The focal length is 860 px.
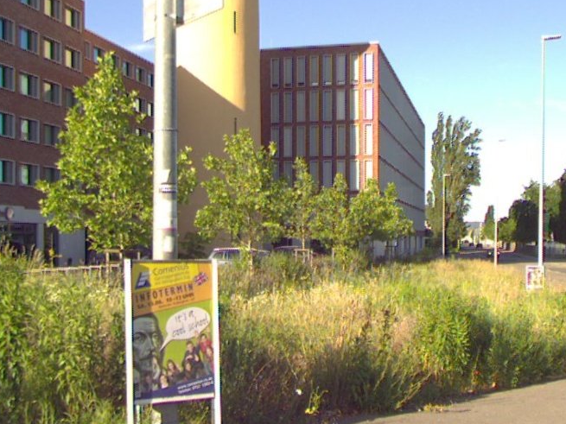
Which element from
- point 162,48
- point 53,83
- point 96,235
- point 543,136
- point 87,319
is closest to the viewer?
point 162,48

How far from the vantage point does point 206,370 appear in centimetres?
670

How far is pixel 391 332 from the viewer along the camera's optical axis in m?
8.43

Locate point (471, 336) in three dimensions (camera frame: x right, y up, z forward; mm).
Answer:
(1983, -1273, 9176)

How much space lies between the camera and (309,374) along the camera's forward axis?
288 inches

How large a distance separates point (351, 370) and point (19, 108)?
54.2 meters

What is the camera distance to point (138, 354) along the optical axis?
5.38 meters

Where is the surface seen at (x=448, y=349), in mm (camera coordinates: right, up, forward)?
(1662, -1341, 8738)

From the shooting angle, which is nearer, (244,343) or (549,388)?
(244,343)

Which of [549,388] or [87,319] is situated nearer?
[87,319]

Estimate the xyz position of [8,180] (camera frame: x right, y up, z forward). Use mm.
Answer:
(-18223, 1967, 55940)

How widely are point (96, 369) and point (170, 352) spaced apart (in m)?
0.97

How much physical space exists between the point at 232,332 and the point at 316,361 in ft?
3.52

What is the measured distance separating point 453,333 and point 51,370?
4373 mm

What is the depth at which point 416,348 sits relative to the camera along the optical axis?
29.1 feet

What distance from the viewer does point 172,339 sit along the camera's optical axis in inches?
216

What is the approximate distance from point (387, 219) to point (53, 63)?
87.1 feet

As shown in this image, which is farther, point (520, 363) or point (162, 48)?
point (520, 363)

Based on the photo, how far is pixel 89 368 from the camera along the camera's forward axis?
6.05 metres

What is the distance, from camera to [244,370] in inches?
277

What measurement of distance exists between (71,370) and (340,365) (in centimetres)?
234

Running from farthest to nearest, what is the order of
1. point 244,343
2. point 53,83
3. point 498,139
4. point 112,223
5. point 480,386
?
point 53,83 > point 498,139 > point 112,223 > point 480,386 > point 244,343

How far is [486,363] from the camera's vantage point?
29.9 feet
